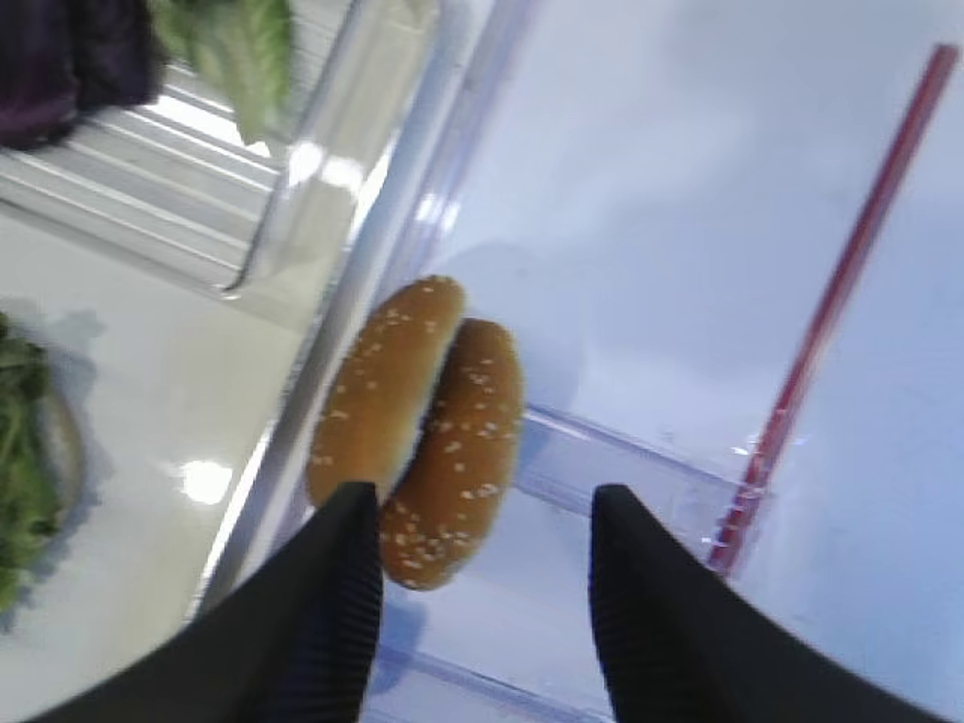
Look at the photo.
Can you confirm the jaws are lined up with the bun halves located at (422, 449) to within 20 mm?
No
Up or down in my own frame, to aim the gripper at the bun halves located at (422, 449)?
Down
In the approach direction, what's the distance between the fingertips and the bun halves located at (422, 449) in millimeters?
Around 96 mm
